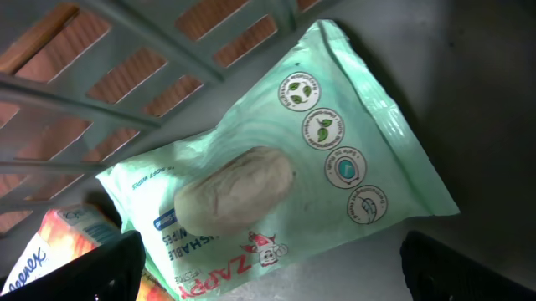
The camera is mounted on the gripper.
Along the gripper's pointing direction, the white-green package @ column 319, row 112 lies ahead of the fingertips by 0.019 metres.
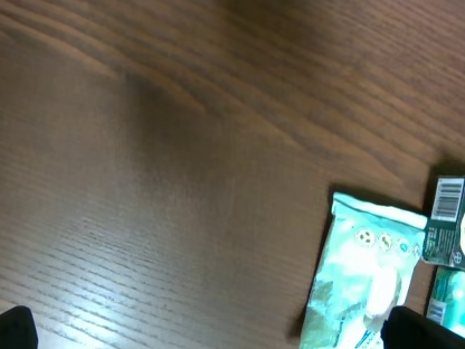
Along the gripper's pointing direction, the pale green packet @ column 376, row 237 lies ahead of the fingertips by 0.138 metres.
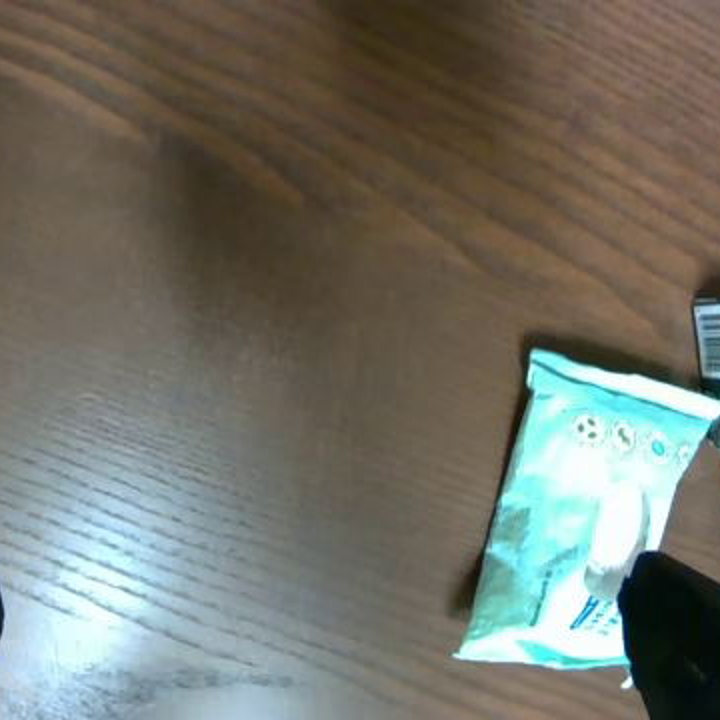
Along the gripper's pointing direction, the pale green packet @ column 613, row 431 lies ahead of the fingertips by 0.137 metres.
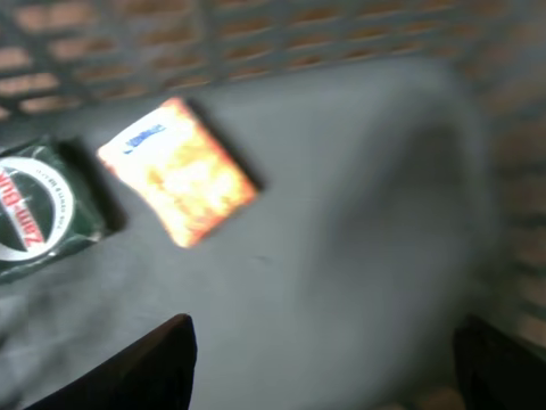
Along the gripper's pointing direction, the orange tissue pack lies ahead of the fingertips by 0.129 metres.
